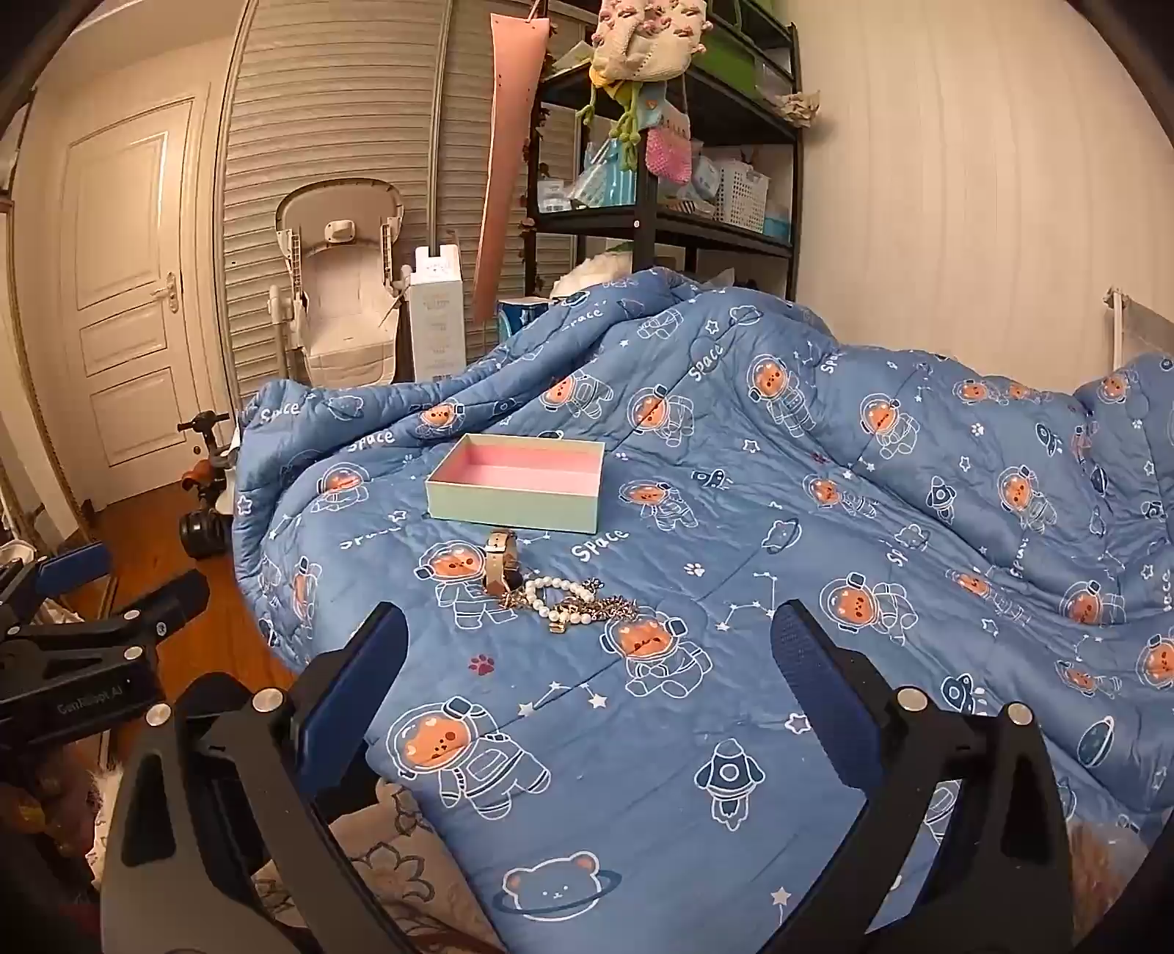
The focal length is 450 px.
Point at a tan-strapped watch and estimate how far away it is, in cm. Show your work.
Position in the image: (503, 574)
Edge pixels: (502, 528), (502, 596)
Size in the image = 596 - 528 = 68 px
True size ≈ 6.5 cm
Depth = focal length * true size / size in the image = 450 * 6.5 / 68 = 43.0 cm
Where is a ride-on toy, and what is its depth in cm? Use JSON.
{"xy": [205, 528], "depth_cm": 115.2}
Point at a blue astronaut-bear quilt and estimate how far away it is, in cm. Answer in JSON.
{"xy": [625, 787], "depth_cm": 23.8}
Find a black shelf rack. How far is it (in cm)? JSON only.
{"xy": [727, 117], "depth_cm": 107.5}
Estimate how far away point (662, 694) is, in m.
0.314
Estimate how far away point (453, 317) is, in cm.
88.5
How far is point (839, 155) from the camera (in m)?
1.062
